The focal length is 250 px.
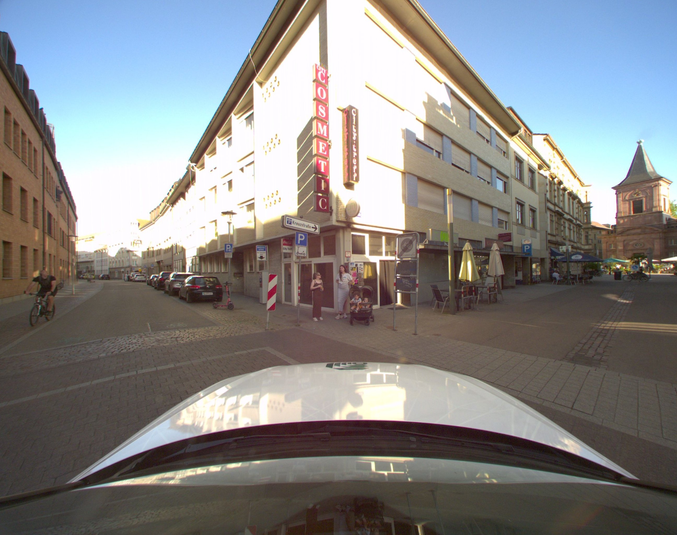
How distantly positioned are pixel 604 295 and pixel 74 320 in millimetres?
25255

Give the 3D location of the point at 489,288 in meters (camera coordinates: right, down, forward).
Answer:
(6.30, 0.97, 10.94)

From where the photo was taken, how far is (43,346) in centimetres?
560

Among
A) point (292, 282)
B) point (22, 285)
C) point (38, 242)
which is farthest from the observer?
point (38, 242)

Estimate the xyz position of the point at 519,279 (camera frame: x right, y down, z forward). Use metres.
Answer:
(16.45, 1.26, 23.70)

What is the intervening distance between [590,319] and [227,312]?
1269cm

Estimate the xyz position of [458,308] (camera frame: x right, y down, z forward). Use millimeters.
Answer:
(4671, 1683, 10252)

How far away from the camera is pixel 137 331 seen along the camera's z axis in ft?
21.7

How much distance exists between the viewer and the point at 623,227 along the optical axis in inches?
2478

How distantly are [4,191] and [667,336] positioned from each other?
2787cm

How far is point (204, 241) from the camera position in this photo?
77.7 feet

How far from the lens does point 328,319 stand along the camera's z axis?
28.2 ft

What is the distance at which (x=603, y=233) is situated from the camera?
67253 mm

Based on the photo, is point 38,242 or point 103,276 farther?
point 103,276

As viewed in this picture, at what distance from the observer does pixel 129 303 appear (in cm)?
1303

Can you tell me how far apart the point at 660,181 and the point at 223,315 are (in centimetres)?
9339

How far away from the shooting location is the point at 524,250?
2155 cm

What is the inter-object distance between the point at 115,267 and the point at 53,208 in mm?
66094

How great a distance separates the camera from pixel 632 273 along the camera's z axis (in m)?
27.1

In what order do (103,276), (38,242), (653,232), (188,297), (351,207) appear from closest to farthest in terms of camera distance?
1. (351,207)
2. (188,297)
3. (38,242)
4. (653,232)
5. (103,276)

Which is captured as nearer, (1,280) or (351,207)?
(351,207)

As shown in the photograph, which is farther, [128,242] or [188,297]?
[128,242]

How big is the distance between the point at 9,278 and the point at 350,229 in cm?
2063
